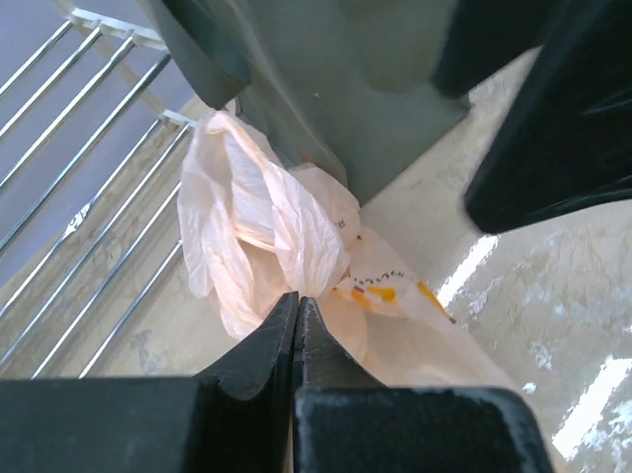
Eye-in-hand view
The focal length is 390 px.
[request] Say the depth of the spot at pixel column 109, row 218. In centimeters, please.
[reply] 55.5 centimeters
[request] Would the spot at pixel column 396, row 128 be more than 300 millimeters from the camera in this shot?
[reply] yes
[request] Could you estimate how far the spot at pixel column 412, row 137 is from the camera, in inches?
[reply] 17.0 inches
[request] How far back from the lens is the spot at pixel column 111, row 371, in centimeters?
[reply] 45.1 centimeters
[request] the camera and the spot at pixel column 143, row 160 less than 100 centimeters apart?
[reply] yes
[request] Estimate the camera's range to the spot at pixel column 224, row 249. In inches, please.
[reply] 7.1 inches
